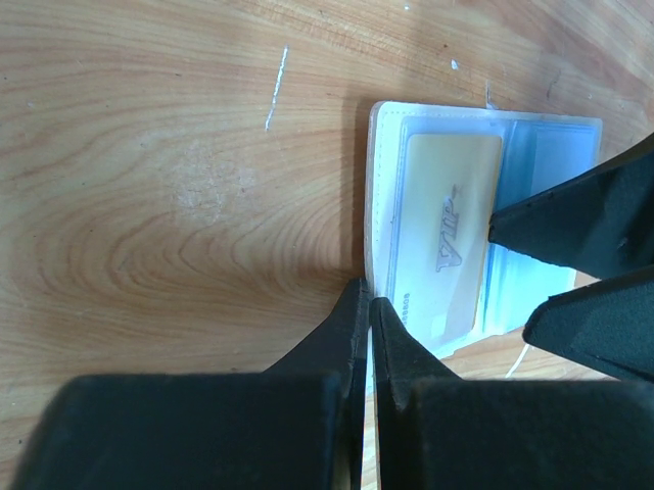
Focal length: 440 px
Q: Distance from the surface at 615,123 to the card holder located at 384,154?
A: Estimated: 174 millimetres.
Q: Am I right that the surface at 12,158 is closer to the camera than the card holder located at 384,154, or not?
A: Yep
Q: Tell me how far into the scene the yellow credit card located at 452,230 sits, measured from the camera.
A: The yellow credit card located at 452,230 sits about 165 millimetres away.
